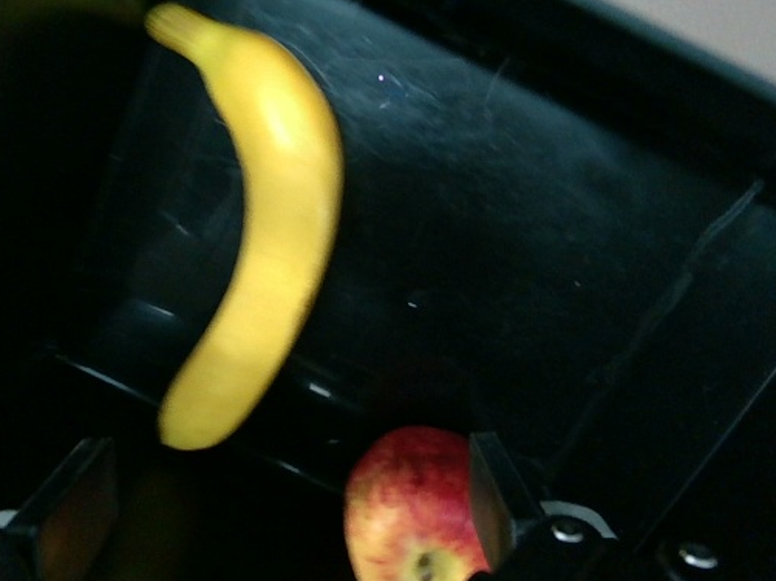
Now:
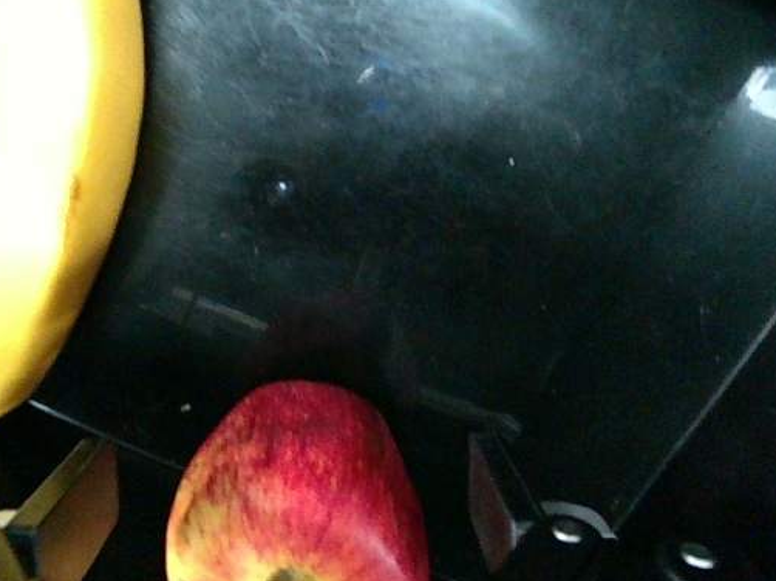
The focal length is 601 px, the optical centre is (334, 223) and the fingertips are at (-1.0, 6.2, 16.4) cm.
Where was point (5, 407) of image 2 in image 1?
[225, 436]
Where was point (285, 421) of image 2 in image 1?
[421, 454]
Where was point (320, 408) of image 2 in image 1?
[444, 446]
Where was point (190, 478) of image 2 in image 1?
[357, 490]
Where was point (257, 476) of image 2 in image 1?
[418, 490]
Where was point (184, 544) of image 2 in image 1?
[368, 533]
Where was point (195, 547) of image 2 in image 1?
[377, 535]
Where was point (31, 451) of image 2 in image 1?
[226, 469]
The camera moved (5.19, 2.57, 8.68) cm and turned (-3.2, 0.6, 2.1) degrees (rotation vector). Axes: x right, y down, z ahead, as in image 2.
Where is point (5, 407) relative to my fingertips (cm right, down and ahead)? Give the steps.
Same point in image 1: (225, 436)
Lens distortion: small
Without the rotation = (225, 436) rotated by (3.2, -0.6, -2.1) degrees = (228, 403)
Shift in x = 228 − 5 = 223 px
Pixels from centre = 228 − 334 = -106 px
Depth = (focal length × move right − pixels from centre × move ahead) / shift = (601 × 5.19 − (-106) × 8.68) / 223 = (3119.19 − (-920.08)) / 223 = 4039.27 / 223 = 18.1 cm
Right of the camera = (x − centre x) × depth / focal length = (5 − 334) × 18.1 / 601 = -9.9 cm
Down from the camera = (y − centre y) × depth / focal length = (407 − 223) × 18.1 / 601 = 5.5 cm
From the fingertips = (right, down, depth) − fingertips = (-9.9, 5.5, 18.1) − (-1.0, 6.2, 16.4) = (-8.9, -0.7, 1.7) cm
Is that point where the fingertips would close? no
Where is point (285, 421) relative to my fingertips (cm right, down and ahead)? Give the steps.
Same point in image 1: (421, 454)
Lens distortion: small
Without the rotation = (421, 454) rotated by (3.2, -0.6, -2.1) degrees = (421, 413)
Shift in x = 421 − 285 = 136 px
Pixels from centre = 421 − 334 = 87 px
Depth = (focal length × move right − pixels from centre × move ahead) / shift = (601 × 5.19 − 87 × 8.68) / 136 = (3119.19 − 755.16) / 136 = 2364.03 / 136 = 17.4 cm
Right of the camera = (x − centre x) × depth / focal length = (285 − 334) × 17.4 / 601 = -1.4 cm
Down from the camera = (y − centre y) × depth / focal length = (421 − 223) × 17.4 / 601 = 5.7 cm
From the fingertips = (right, down, depth) − fingertips = (-1.4, 5.7, 17.4) − (-1.0, 6.2, 16.4) = (-0.4, -0.5, 1.0) cm
Is that point where the fingertips would close? maybe
